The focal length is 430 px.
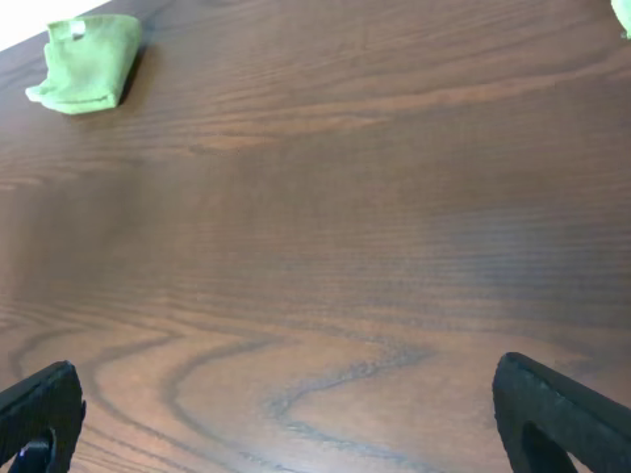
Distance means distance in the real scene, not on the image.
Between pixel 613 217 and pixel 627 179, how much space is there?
25mm

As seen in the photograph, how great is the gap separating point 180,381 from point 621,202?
31.1 cm

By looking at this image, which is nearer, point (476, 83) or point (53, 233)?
point (476, 83)

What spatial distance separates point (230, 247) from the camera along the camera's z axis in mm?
352

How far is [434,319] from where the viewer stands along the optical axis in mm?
267

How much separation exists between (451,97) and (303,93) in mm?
133

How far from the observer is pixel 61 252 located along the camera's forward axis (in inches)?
17.41

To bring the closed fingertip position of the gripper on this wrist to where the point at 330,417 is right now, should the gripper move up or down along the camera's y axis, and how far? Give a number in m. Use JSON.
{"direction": "down", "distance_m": 0.078}

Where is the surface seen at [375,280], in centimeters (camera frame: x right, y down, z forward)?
(3.9, 3.0, 29.2)

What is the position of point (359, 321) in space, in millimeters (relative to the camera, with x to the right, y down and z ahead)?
(28, 56, 285)

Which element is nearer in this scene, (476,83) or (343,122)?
(476,83)

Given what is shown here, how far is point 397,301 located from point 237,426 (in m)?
0.14

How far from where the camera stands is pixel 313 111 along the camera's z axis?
37.9 cm

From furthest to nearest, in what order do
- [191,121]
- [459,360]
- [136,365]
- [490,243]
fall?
[191,121] → [136,365] → [490,243] → [459,360]

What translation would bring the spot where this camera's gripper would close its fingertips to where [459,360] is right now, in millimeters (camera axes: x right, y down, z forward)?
(91, 37, 158)

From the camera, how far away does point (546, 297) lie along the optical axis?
9.82 inches

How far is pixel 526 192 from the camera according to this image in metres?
0.28

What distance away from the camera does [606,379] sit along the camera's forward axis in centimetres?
22.4

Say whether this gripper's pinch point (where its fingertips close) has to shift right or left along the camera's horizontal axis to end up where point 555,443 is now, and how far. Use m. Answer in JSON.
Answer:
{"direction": "right", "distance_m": 0.052}

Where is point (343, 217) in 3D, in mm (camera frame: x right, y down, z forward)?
(20, -14, 322)

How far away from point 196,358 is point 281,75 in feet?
0.90

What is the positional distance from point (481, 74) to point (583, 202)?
0.407ft

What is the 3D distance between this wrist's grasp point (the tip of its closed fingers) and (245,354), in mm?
223

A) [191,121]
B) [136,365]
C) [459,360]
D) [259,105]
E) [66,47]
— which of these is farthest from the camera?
[66,47]

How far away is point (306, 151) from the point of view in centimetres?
36.2

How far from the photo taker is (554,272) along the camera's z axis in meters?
0.25

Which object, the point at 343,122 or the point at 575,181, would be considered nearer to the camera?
the point at 575,181
